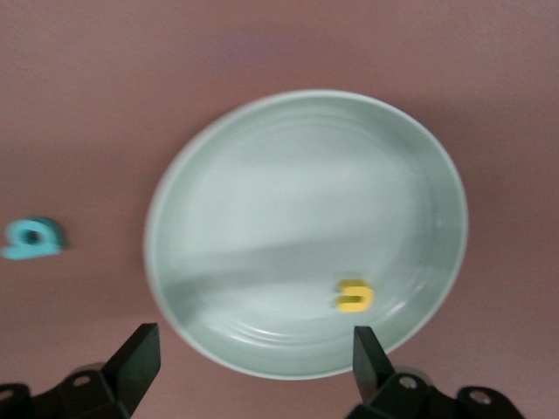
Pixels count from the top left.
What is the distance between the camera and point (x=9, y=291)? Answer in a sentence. It's 225 millimetres away.
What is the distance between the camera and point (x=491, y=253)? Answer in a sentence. It's 253 millimetres away.
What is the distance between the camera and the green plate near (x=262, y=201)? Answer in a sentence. It's 216 millimetres away.
